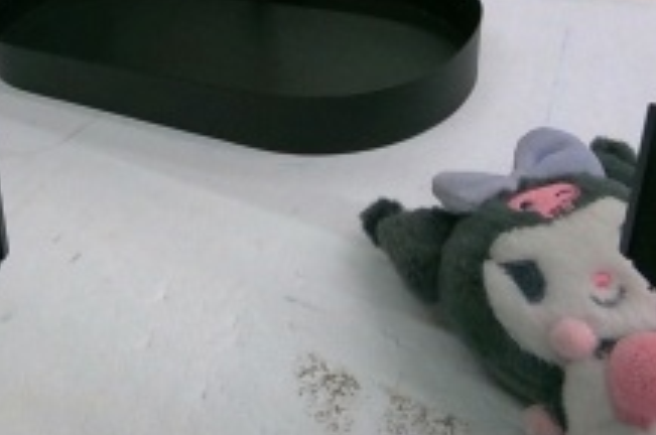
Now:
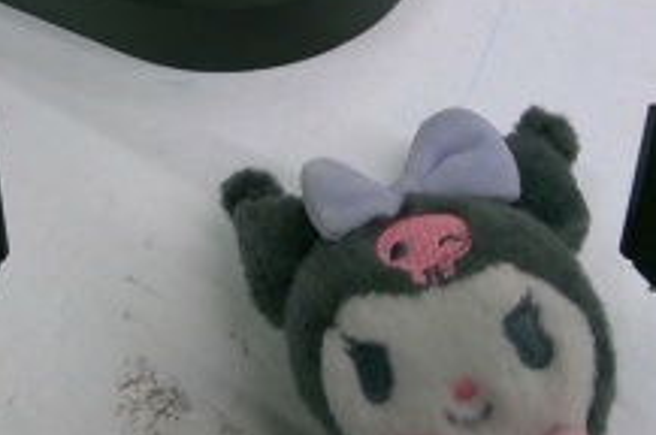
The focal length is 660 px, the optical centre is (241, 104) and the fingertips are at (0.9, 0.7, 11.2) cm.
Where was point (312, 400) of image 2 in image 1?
[475, 330]
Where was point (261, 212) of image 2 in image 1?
[402, 220]
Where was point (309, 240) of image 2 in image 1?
[448, 229]
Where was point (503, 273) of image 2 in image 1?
[610, 201]
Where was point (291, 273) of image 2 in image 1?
[438, 252]
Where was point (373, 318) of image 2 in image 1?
[520, 242]
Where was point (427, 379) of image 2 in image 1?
[572, 273]
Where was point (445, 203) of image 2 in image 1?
[553, 178]
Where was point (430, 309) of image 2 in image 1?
[563, 228]
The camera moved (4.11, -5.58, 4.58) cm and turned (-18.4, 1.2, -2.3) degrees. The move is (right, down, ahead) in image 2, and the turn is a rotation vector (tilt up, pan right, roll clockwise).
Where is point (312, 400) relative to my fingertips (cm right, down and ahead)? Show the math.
Same point in image 1: (475, 330)
Lens distortion: small
Corrected for the turn = (475, 330) rotated by (18.4, -1.2, 2.3) degrees = (442, 117)
Disparity in y = 117 - 400 = -283 px
Pixels from centre = 117 - 104 = 13 px
Depth = (focal length * move down - pixels from centre * move ahead) / disparity = (660 * (-5.58) - 13 * 4.58) / (-283) = (-3682.8 - 59.54) / (-283) = -3742.34 / (-283) = 13.2 cm
Right of the camera = (x - centre x) * depth / focal length = (312 - 241) * 13.2 / 660 = 1.4 cm
Down from the camera = (y - centre y) * depth / focal length = (400 - 104) * 13.2 / 660 = 5.9 cm
From the fingertips = (right, down, depth) - fingertips = (1.4, 5.9, 13.2) - (0.9, 0.7, 11.2) = (0.5, 5.2, 2.0) cm
If I closed now, would that point be between the fingertips? no
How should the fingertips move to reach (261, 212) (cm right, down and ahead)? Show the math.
Same point in image 1: (402, 220)
Lens distortion: small
Corrected for the turn = (402, 220) rotated by (18.4, -1.2, 2.3) degrees = (386, 12)
Disparity in y = 12 - 212 = -200 px
Pixels from centre = 12 - 104 = -92 px
Depth = (focal length * move down - pixels from centre * move ahead) / disparity = (660 * (-5.58) - (-92) * 4.58) / (-200) = (-3682.8 - (-421.36)) / (-200) = -3261.44 / (-200) = 16.3 cm
Right of the camera = (x - centre x) * depth / focal length = (261 - 241) * 16.3 / 660 = 0.5 cm
Down from the camera = (y - centre y) * depth / focal length = (212 - 104) * 16.3 / 660 = 2.7 cm
From the fingertips = (right, down, depth) - fingertips = (0.5, 2.7, 16.3) - (0.9, 0.7, 11.2) = (-0.4, 2.0, 5.1) cm
If I closed now, would that point be between the fingertips? no
